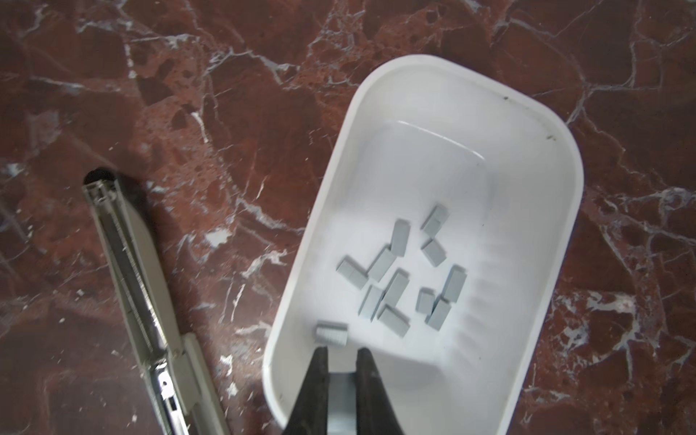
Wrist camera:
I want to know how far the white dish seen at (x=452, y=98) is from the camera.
7.0 inches
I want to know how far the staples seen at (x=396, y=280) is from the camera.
8.4 inches
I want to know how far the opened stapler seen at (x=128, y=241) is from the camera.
7.3 inches
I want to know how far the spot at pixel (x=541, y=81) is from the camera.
9.1 inches
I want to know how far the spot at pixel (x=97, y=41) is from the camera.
8.2 inches
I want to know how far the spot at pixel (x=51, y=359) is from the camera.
8.0 inches
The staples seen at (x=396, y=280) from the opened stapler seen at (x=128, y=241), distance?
8.4 inches
